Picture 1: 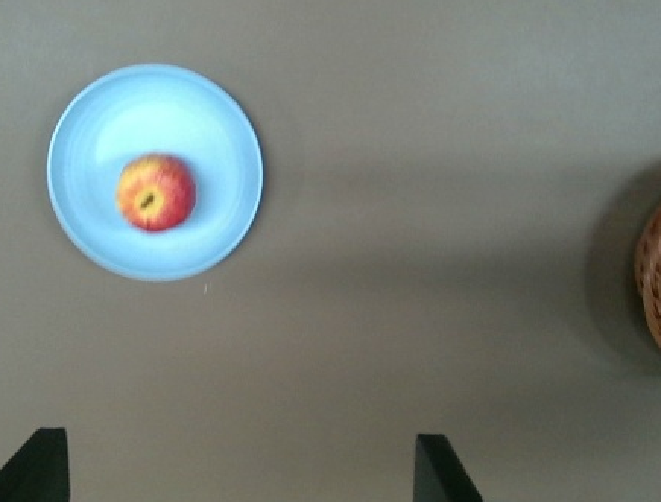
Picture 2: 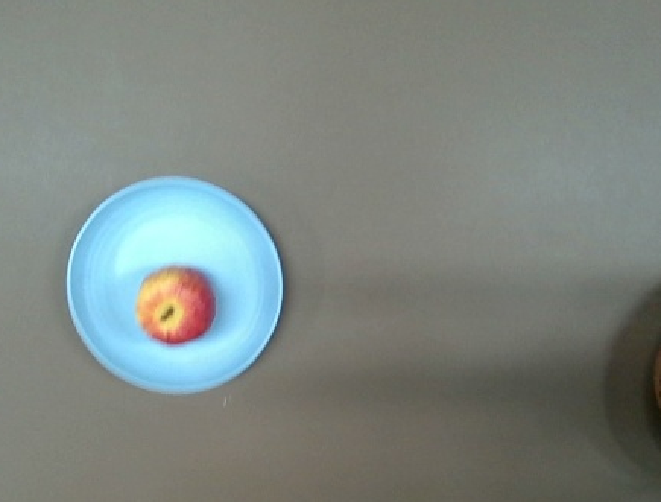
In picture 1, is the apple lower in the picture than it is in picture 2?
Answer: no
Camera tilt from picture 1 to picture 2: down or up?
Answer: up
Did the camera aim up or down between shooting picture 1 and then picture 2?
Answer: up
